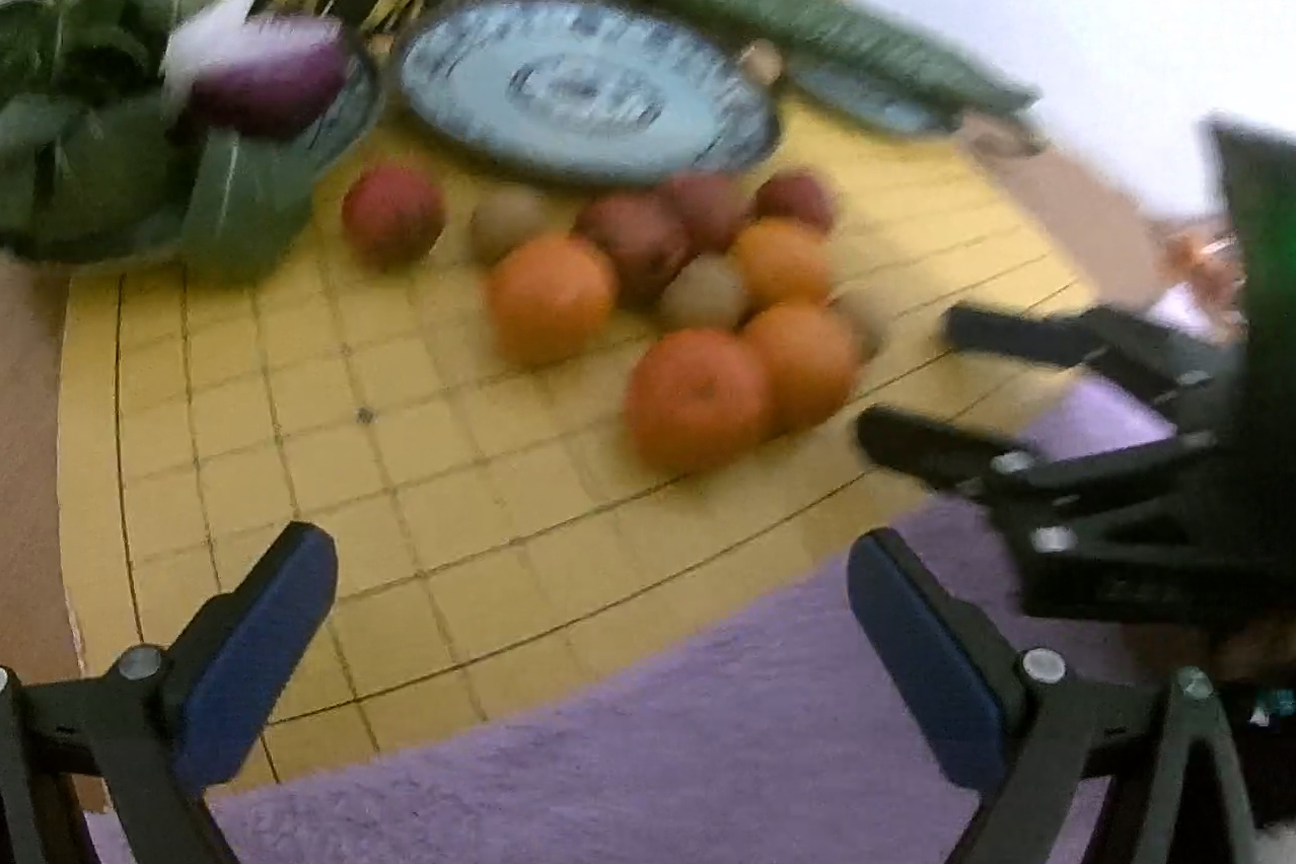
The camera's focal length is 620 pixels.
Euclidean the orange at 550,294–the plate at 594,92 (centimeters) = 15.0
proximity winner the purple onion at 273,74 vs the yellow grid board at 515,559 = yellow grid board
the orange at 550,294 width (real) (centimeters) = 3.4
